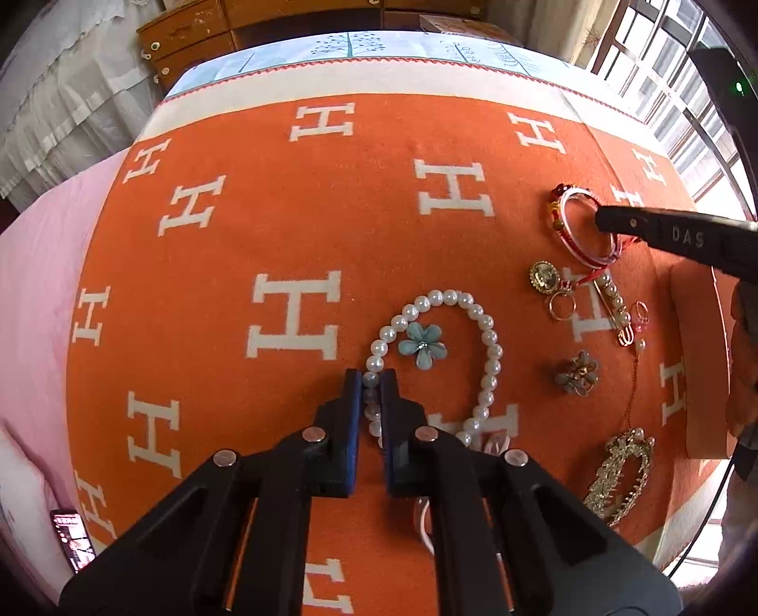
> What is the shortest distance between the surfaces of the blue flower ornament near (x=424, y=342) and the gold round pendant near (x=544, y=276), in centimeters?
6.0 cm
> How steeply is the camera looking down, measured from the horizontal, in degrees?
73 deg
